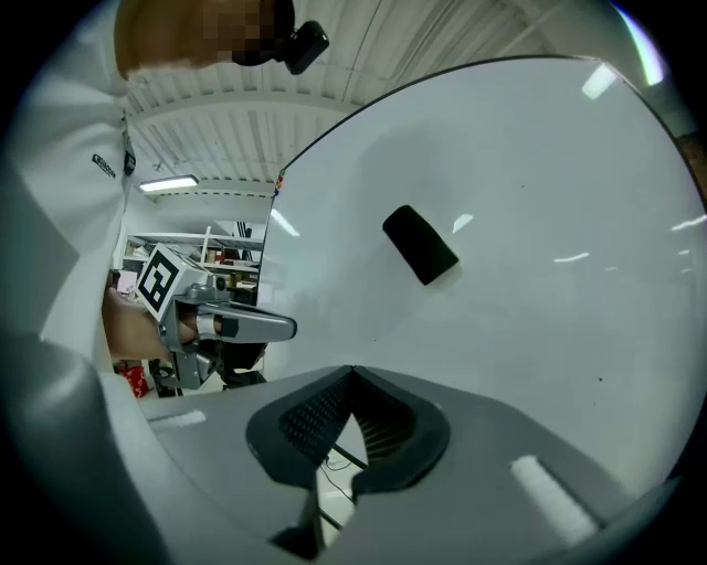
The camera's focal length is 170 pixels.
camera to the eraser at (420, 245) distance pls
A. 835 millimetres
B. 427 millimetres
C. 1633 millimetres
D. 218 millimetres
-> D
How far back from the lens is the surface at (500, 244)?
A. 320 millimetres
B. 614 millimetres
C. 87 millimetres
D. 167 millimetres
-> D
closest to cam between the surface at (402, 345) and the surface at (225, 269)?
A. the surface at (225, 269)
B. the surface at (402, 345)
-> B
Range to the surface at (231, 280)?
A. 2120 millimetres
B. 587 millimetres
C. 309 millimetres
D. 1116 millimetres
-> A
